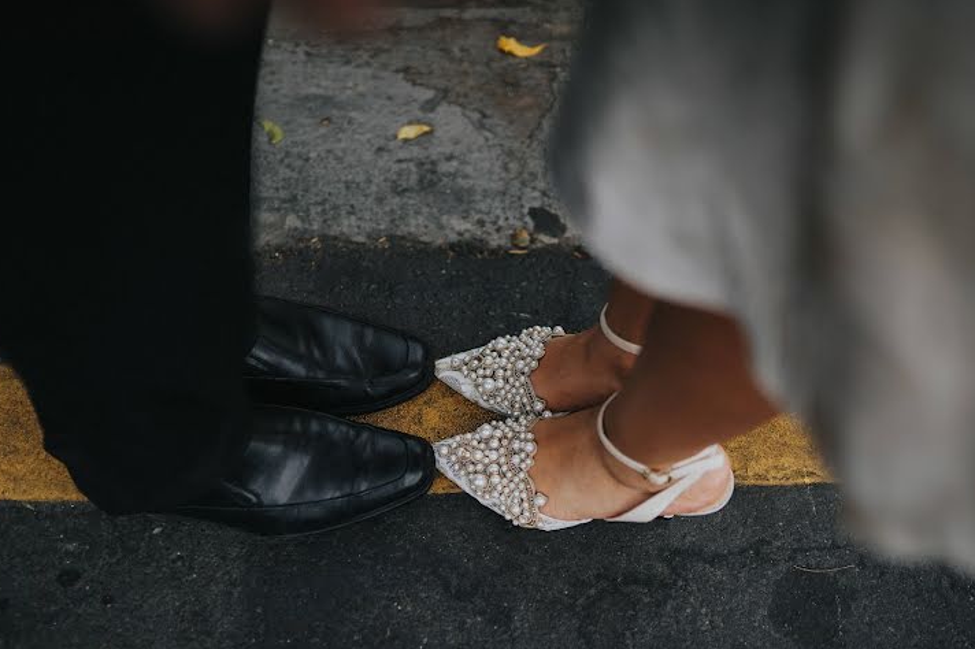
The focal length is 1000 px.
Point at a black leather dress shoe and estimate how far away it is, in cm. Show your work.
Pixel: (317, 475)
Edge pixels: (174, 511), (432, 456)
Apparent size = √((432 − 174)² + (511 − 456)²) = 264 px
True size ≈ 21.0 cm
Distance from the camera = focal length × true size ÷ apparent size = 1000 × 21.0 ÷ 264 = 79.5 cm
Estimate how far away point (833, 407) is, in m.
0.422
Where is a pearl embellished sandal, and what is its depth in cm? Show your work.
Pixel: (522, 501)
Edge pixels: (440, 463), (733, 488)
Apparent size = √((733 − 440)² + (488 − 463)²) = 294 px
True size ≈ 24.4 cm
Distance from the camera = focal length × true size ÷ apparent size = 1000 × 24.4 ÷ 294 = 83.0 cm
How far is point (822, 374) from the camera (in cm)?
42.3
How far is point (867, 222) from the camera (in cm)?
39.5
